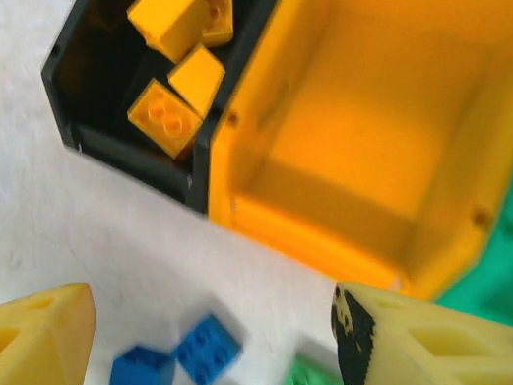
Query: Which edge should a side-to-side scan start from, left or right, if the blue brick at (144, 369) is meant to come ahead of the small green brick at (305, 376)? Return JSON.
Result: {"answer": "left"}
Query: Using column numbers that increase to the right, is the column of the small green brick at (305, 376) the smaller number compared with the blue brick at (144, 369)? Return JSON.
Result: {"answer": "no"}
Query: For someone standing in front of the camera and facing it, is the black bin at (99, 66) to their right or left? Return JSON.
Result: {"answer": "right"}
